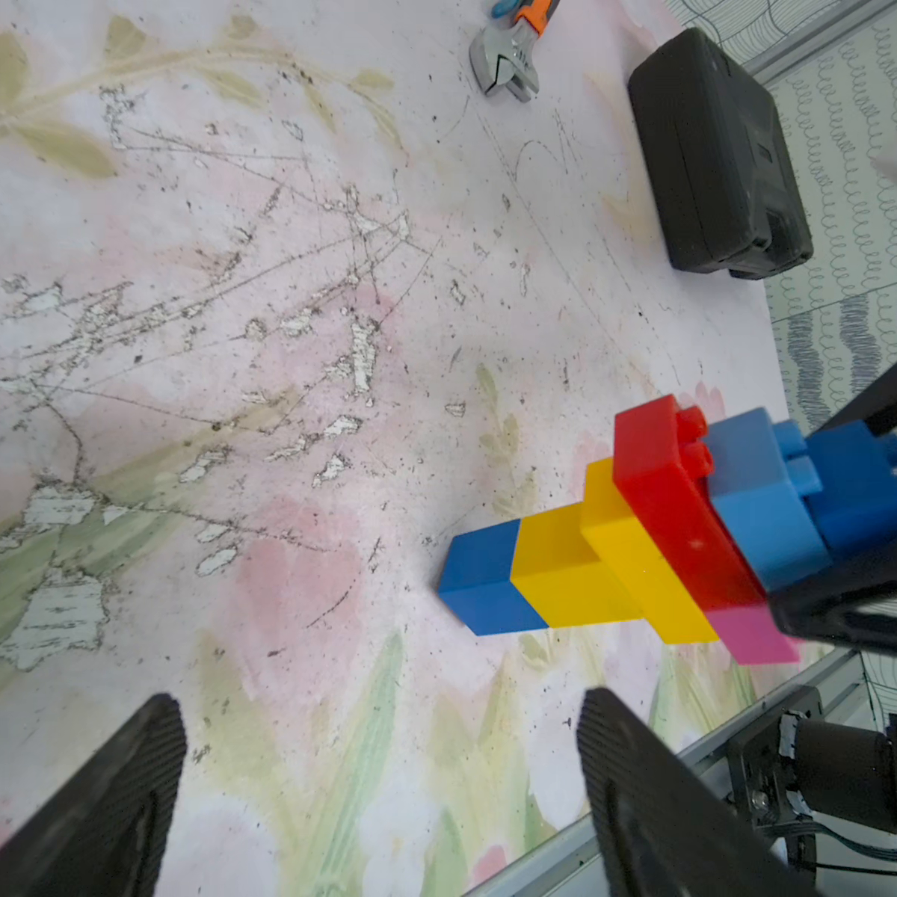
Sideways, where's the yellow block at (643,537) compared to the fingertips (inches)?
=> Right by 3 in.
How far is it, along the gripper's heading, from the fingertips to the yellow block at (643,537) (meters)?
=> 0.06 m.
